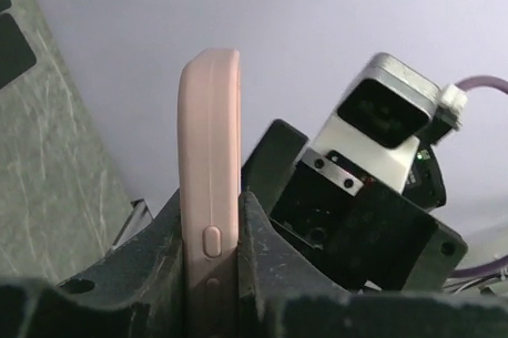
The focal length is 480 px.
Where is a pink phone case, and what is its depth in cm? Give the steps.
Location: (210, 130)
Opposite edges: (181, 227), (237, 227)
Size in pixels = 237 - 181 = 56 px
Physical size ~ 1.2 cm
Depth = focal length * physical size / size in pixels = 480 * 1.2 / 56 = 10.3 cm
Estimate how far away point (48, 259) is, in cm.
52.7
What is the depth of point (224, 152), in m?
0.099
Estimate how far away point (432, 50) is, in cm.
74.2
